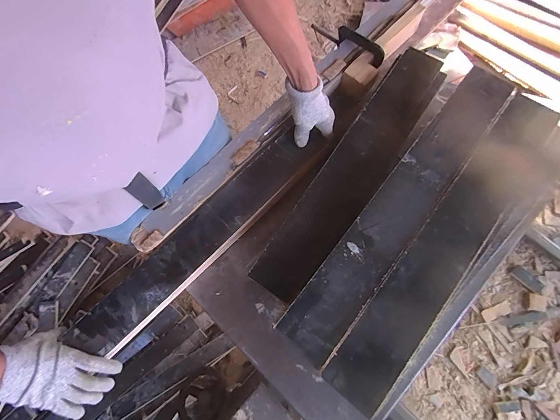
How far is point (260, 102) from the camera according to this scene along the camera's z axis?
5.252ft

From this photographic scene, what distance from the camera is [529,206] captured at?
0.466m

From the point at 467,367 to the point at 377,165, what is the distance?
1.450 feet

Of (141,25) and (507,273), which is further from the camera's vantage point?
(507,273)

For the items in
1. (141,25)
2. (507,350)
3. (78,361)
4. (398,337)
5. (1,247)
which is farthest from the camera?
(1,247)

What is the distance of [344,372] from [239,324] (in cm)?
23.7

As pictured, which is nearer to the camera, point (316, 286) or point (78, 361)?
point (316, 286)

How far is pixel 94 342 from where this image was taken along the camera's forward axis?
50.7cm

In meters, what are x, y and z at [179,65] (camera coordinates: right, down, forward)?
(-0.147, -0.212, 0.424)

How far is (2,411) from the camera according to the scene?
0.910 m

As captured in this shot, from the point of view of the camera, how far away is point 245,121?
1.578m

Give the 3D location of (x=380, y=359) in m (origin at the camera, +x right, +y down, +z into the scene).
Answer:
(0.134, 0.200, 0.387)

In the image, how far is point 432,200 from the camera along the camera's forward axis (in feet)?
1.483

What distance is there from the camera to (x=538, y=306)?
0.608 m

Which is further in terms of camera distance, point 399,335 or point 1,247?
point 1,247

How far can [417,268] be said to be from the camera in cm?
41.7

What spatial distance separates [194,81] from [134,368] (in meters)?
1.009

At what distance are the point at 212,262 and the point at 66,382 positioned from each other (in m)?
0.296

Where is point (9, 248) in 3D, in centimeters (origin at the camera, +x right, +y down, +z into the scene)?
(-124.7, 17.8, 133.1)

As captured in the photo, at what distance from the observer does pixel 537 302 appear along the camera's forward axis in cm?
61.0

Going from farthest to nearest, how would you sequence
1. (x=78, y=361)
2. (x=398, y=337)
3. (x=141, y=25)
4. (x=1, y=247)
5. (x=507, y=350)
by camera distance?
(x=1, y=247)
(x=507, y=350)
(x=78, y=361)
(x=398, y=337)
(x=141, y=25)

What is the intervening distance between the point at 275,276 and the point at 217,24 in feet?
5.667

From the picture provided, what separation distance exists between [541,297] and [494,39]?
1.525 m
